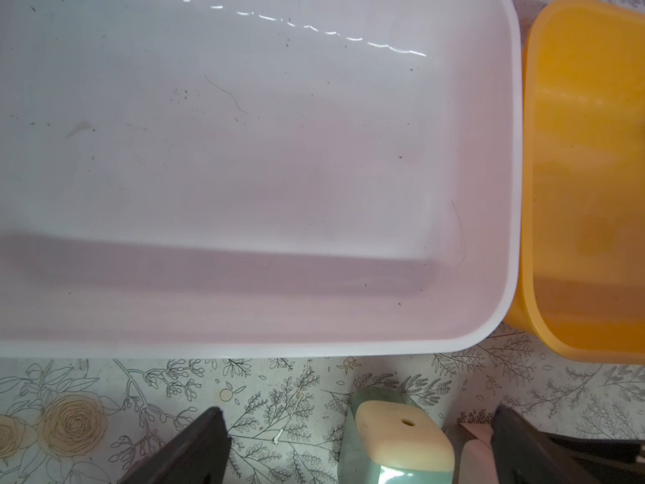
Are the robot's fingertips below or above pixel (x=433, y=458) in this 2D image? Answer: above
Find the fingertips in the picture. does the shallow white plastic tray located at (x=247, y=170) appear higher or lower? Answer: higher
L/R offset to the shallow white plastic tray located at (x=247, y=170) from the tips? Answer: 0.090 metres left
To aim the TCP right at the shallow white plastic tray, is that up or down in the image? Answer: up
